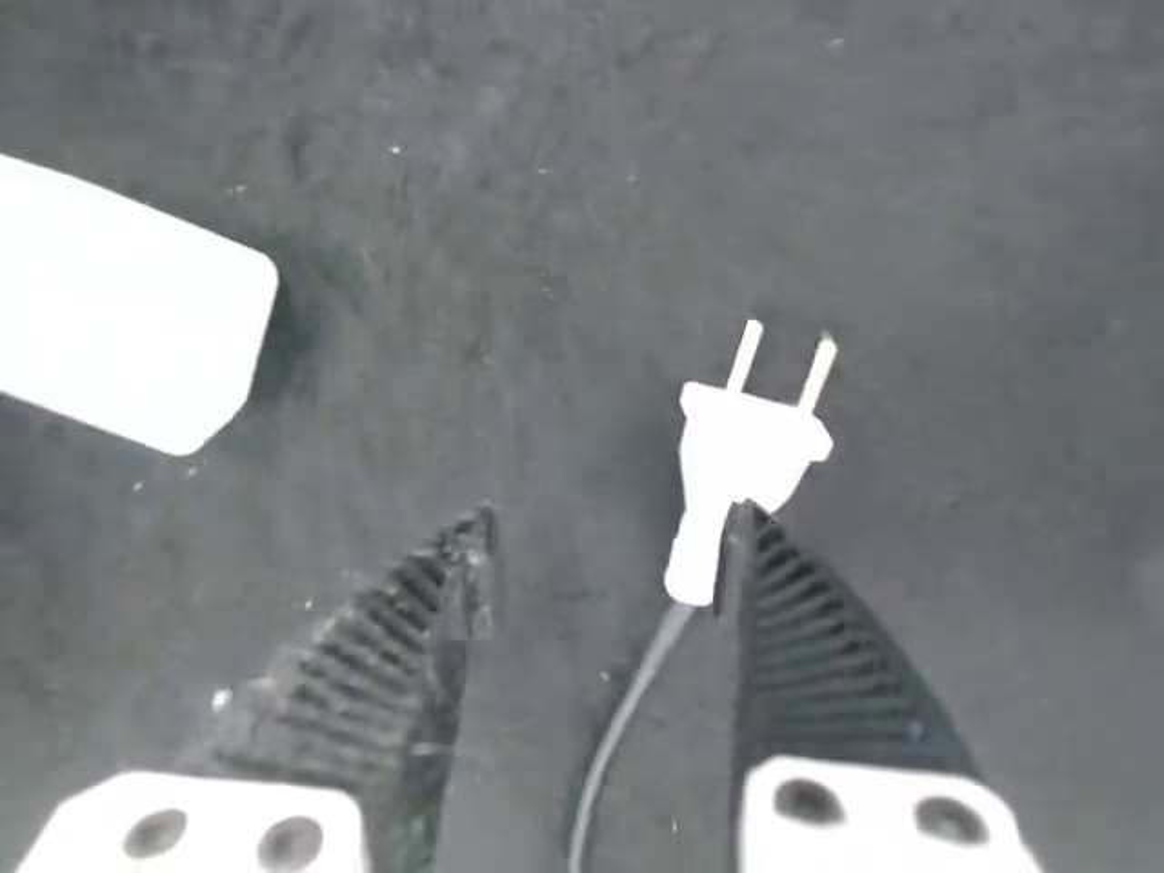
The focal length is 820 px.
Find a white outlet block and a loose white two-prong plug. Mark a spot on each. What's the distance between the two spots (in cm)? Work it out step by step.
White outlet block: pixel (120, 328), depth ≈ 12.4 cm
Loose white two-prong plug: pixel (748, 446), depth ≈ 14.3 cm
Gap in the image plane ≈ 9.9 cm
Depth gap = 14.3 - 12.4 = 1.9 cm
Straight-line distance = sqrt(gap in the image plane^2 + depth gap^2) = sqrt(9.9^2 + 1.9^2) = 10.1 cm
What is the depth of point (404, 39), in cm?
12.0
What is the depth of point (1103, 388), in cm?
14.4
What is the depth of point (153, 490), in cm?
15.1
